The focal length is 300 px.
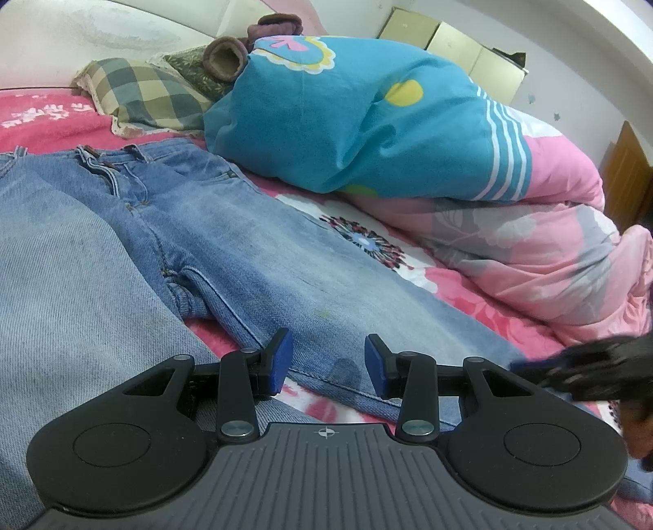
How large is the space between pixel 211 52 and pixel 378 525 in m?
0.732

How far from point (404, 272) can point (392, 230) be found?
0.131 meters

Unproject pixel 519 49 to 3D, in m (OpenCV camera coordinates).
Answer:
(1.585, -1.794, 1.632)

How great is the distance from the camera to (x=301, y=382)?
13.8 cm

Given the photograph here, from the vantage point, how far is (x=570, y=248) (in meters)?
0.397

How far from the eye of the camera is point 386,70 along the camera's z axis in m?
0.338

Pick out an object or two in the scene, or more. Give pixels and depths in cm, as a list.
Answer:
- jeans (286,261): 20.5 cm
- heaped quilt (531,245): 40.4 cm
- pink bed (457,294): 38.9 cm

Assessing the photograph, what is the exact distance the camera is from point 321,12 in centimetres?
103.6

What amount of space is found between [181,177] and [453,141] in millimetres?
324

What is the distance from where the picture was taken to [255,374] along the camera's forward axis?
0.092 metres

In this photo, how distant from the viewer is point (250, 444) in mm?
55

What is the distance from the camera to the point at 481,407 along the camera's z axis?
0.206 ft

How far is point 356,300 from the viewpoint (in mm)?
195

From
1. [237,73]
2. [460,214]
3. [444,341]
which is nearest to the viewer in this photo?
[444,341]

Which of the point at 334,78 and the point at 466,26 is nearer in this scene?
the point at 334,78

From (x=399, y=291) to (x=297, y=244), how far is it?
0.088m

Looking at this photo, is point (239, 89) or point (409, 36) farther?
point (409, 36)

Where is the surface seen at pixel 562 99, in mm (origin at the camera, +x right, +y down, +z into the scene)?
(1950, -1395, 1658)
